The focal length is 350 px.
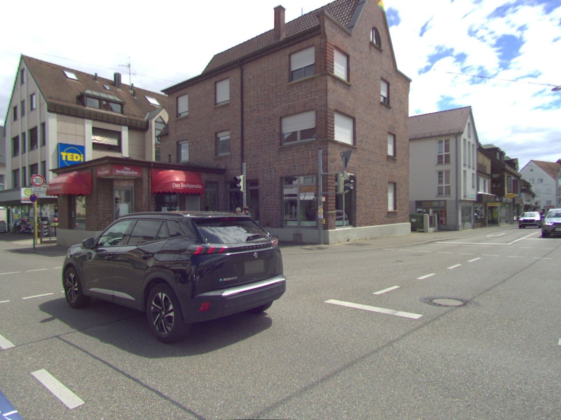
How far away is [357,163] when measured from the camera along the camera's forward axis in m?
18.1

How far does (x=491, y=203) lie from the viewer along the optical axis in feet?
139

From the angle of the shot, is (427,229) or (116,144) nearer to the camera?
(427,229)

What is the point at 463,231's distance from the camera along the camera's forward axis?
30073 mm

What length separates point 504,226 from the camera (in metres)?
41.9

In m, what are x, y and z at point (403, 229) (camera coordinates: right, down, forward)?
(7.83, 1.22, 22.94)

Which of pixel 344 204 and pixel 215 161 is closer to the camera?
pixel 344 204

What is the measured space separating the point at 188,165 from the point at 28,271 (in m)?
13.1

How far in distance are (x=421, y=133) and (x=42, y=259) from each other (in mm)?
30240

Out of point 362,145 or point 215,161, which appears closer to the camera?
point 362,145

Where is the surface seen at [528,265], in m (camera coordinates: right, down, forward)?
(6.65, 1.45, 9.86)

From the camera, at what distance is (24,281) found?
8151 mm

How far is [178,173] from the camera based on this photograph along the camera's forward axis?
1713 cm

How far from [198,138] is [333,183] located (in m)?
9.74

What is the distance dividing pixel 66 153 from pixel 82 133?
7.36 feet

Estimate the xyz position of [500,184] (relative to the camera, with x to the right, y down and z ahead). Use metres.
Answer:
(25.51, -2.81, 42.25)

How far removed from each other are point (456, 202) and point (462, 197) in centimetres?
54

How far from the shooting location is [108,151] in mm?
30444

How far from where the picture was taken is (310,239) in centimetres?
417

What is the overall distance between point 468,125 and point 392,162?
51.1ft

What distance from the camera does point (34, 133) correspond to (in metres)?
30.0

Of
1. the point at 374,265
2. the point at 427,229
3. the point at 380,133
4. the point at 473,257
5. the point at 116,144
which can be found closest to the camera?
the point at 374,265

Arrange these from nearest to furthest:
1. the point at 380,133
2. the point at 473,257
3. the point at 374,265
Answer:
the point at 374,265 < the point at 473,257 < the point at 380,133
